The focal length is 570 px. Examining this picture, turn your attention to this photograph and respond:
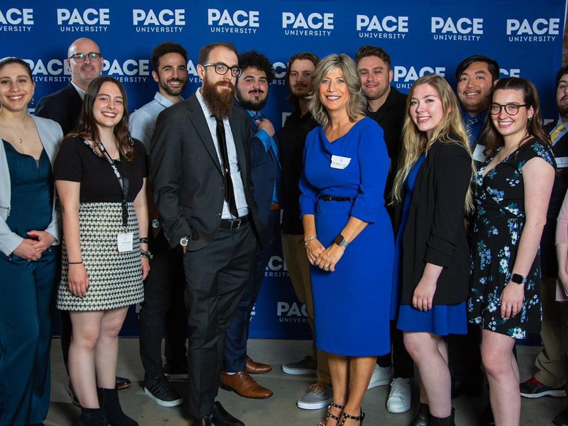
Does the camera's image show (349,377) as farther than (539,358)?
No

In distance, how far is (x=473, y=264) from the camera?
2575 millimetres

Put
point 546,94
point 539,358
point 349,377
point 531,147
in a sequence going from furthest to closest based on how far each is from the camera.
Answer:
point 546,94 > point 539,358 > point 349,377 > point 531,147

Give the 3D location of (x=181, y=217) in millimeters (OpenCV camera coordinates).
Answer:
(-480, 21, 2683)

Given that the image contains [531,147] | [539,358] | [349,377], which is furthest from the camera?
[539,358]

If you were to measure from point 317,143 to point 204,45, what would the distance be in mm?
1980

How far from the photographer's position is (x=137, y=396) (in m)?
3.41

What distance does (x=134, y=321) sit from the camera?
4508 millimetres

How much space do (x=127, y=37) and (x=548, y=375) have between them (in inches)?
146

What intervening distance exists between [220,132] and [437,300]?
50.1 inches

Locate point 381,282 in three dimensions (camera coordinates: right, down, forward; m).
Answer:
(0.45, 0.32, 2.67)

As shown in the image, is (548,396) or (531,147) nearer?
(531,147)

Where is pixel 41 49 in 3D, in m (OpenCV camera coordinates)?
(-1.81, -1.22, 4.29)

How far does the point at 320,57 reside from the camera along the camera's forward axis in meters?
4.36

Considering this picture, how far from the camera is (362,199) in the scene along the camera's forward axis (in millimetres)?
2604

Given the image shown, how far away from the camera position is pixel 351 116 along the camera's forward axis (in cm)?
275

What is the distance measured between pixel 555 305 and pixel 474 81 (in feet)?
4.59

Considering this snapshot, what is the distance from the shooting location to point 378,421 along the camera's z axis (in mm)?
3104

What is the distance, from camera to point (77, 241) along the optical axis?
8.35 ft

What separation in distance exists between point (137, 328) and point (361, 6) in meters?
3.01

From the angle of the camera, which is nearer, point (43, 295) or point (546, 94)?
point (43, 295)

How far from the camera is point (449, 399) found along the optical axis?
2.71 m

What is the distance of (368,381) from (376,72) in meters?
1.79
